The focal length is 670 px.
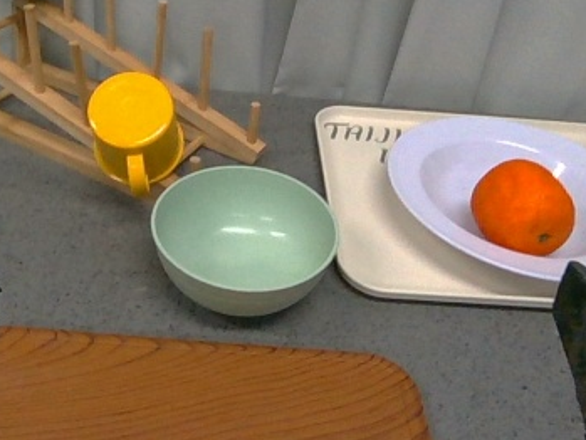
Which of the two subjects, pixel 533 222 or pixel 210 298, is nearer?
pixel 210 298

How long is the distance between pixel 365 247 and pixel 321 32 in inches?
10.50

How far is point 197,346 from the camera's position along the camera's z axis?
1.499ft

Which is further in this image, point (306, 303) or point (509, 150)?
point (509, 150)

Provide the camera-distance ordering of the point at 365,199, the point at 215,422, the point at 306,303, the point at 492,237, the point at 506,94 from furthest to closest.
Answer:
1. the point at 506,94
2. the point at 365,199
3. the point at 492,237
4. the point at 306,303
5. the point at 215,422

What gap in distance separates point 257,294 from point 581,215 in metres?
0.351

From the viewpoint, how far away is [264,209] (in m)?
0.549

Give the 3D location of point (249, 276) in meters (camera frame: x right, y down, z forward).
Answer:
(-0.034, 0.043, 0.520)

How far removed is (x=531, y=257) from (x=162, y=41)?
0.381 metres

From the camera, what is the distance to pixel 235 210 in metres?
0.547

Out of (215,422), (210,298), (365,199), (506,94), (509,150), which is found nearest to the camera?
(215,422)

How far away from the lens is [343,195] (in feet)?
2.064

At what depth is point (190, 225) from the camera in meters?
0.524

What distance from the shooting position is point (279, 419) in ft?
1.384

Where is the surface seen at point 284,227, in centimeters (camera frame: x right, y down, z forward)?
(-0.8, 0.6, 54.4)

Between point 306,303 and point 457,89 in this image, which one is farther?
point 457,89

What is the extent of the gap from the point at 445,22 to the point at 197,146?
289 millimetres

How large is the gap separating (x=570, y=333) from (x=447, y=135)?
1.979ft

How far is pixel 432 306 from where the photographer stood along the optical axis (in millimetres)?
534

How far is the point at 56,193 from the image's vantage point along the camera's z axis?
0.579m

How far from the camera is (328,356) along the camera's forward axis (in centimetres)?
46.9

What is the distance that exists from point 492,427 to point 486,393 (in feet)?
0.089

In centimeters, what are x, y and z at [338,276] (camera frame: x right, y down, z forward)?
(3.4, 4.4, 54.4)
